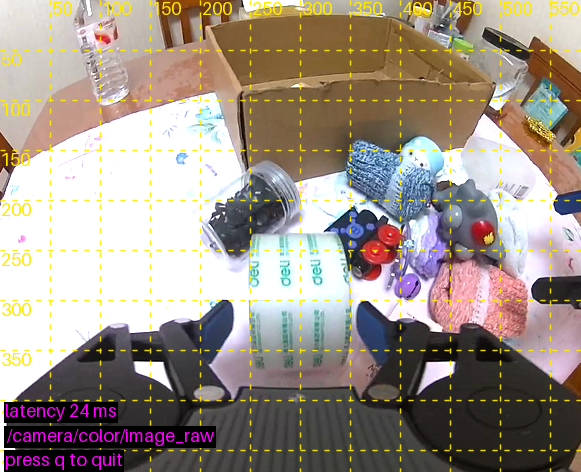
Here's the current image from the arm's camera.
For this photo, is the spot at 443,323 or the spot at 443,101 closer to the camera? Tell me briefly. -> Looks like the spot at 443,323.
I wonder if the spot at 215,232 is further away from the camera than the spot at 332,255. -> Yes.
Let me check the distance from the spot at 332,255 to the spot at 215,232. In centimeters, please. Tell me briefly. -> Roughly 9.2 cm in a straight line.
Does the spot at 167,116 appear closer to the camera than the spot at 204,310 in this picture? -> No.
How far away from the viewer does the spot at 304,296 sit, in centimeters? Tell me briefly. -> The camera is 13.3 cm from the spot at 304,296.
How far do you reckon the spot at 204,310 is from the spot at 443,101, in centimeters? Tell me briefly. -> That's roughly 28.6 cm.
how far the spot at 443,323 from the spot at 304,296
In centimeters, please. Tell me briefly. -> 12.2 cm or so.
